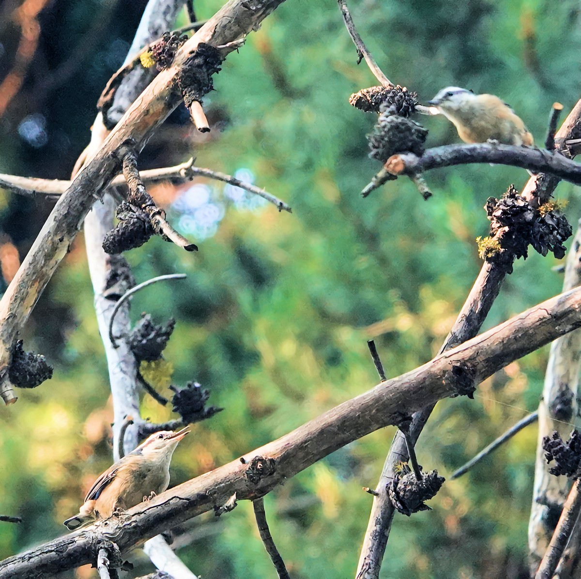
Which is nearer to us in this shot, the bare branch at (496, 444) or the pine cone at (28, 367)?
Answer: pine cone
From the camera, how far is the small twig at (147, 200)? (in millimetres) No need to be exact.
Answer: 633
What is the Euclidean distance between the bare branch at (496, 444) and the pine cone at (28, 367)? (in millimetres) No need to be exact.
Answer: 363
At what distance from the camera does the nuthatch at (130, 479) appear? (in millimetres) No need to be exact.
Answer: 731
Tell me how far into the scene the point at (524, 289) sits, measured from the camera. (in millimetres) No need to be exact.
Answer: 930
